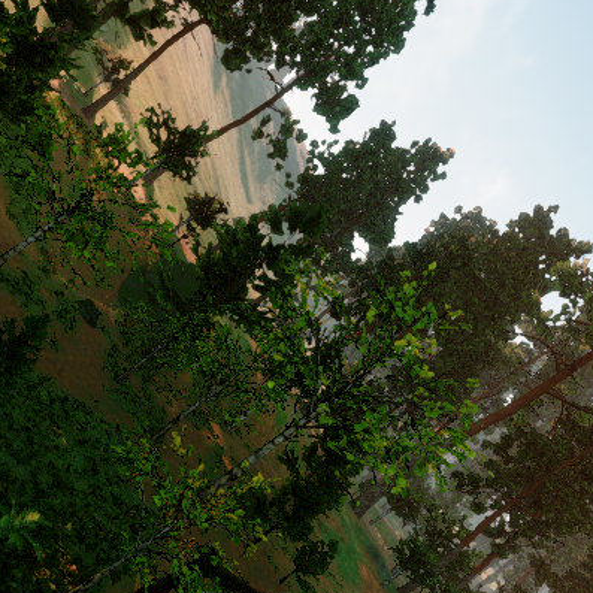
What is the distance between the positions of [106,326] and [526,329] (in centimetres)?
6400

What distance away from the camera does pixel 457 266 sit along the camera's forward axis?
4874cm

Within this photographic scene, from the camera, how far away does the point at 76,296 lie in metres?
25.9

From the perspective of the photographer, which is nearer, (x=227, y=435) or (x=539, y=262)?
(x=227, y=435)

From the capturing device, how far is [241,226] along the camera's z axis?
28.2 m

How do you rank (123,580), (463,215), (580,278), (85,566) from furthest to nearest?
(463,215)
(580,278)
(123,580)
(85,566)

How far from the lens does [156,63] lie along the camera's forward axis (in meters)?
62.1

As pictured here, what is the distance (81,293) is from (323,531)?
27.0m

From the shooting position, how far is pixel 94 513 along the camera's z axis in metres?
13.8

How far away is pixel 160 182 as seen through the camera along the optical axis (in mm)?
49645

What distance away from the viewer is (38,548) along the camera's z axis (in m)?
10.0

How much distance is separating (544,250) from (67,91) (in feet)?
161

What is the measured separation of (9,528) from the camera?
9.81 metres

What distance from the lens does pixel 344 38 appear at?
4105cm

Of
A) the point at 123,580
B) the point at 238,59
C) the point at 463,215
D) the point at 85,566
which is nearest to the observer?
the point at 85,566

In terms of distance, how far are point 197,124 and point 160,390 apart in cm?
5606

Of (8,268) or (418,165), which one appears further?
(418,165)

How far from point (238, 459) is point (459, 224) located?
52.6 meters

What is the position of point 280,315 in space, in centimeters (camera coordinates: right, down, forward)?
(-78, 96, 2155)

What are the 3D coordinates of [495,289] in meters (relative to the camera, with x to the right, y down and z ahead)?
(20.69, -0.51, 51.45)

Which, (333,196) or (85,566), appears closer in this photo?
(85,566)

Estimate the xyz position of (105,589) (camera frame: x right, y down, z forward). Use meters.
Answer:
(-5.16, 7.91, 11.98)

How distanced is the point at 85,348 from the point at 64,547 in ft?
38.1
